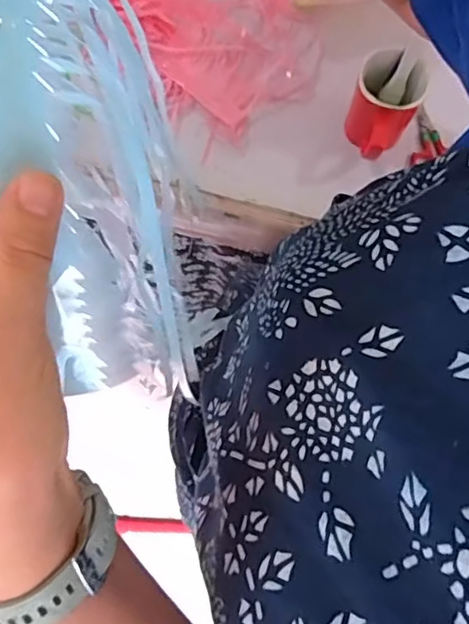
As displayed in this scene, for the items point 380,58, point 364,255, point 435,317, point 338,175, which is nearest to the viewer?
point 435,317

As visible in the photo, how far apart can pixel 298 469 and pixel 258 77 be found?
57.9 cm

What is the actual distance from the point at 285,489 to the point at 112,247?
0.396ft

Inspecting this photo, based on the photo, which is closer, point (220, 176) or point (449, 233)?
point (449, 233)

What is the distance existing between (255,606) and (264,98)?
0.596m

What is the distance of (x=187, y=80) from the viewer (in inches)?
26.79

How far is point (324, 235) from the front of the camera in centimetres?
28.0

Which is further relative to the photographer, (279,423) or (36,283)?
(279,423)

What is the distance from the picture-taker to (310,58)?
0.708 meters

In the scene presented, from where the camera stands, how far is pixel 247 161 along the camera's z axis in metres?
0.674

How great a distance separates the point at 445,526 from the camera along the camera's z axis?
0.184 meters

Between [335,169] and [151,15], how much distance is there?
0.289 m

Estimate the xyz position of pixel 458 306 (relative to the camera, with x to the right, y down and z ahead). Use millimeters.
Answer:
(79, -2, 208)

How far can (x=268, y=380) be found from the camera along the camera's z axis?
26.9cm

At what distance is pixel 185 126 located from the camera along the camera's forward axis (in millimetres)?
668

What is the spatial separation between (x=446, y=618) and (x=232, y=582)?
3.81 inches

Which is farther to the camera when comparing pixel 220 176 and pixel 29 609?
pixel 220 176

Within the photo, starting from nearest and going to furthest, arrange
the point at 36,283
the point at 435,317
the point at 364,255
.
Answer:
1. the point at 36,283
2. the point at 435,317
3. the point at 364,255

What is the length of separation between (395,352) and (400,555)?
0.232 feet

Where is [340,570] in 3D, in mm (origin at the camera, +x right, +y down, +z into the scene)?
(38, 92, 213)

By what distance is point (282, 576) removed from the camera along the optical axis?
0.229 meters

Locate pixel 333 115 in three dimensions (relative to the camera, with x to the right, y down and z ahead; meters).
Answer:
(0.118, -0.240, 0.698)

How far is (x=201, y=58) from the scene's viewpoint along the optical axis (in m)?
0.687
